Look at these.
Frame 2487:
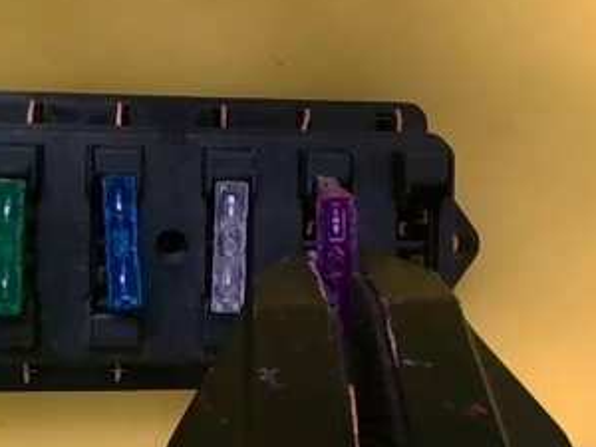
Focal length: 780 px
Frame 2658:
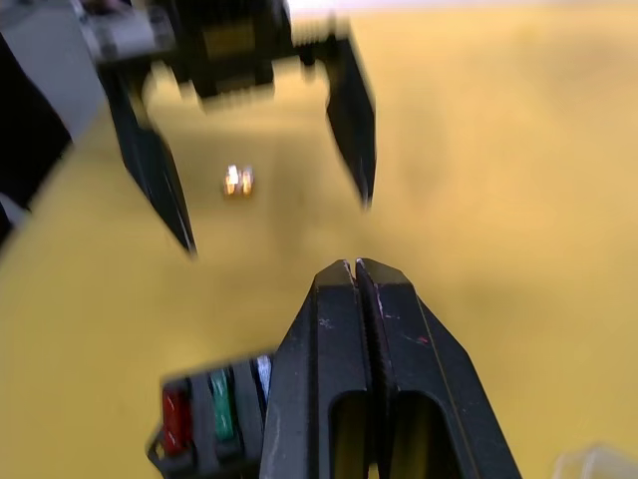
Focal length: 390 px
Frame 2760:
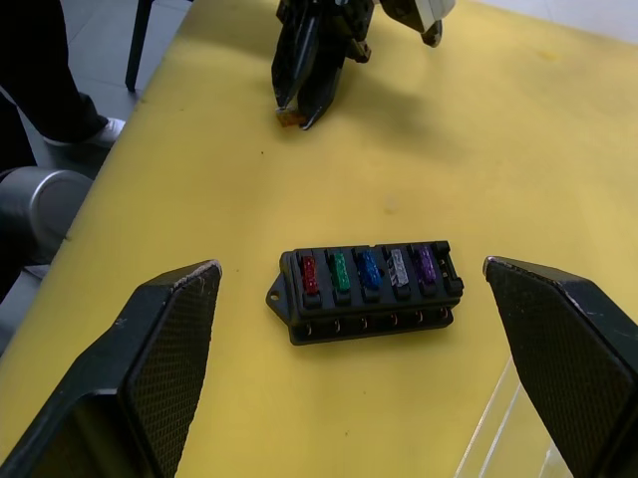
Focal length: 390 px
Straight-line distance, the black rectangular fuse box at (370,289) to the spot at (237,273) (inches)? approx. 3.0 in
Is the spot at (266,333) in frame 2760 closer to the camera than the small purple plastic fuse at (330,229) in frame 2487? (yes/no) no
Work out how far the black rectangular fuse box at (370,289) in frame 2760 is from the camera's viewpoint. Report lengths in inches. approx. 7.6 in
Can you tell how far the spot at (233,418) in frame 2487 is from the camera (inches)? approx. 2.6 in
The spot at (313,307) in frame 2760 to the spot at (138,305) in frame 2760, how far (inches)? approx. 4.7 in
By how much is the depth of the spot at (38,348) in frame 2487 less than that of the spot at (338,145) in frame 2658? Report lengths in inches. 2.4 in
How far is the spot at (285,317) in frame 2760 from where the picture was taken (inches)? approx. 7.8 in
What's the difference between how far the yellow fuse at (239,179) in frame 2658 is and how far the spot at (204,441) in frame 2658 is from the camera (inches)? approx. 4.4 in
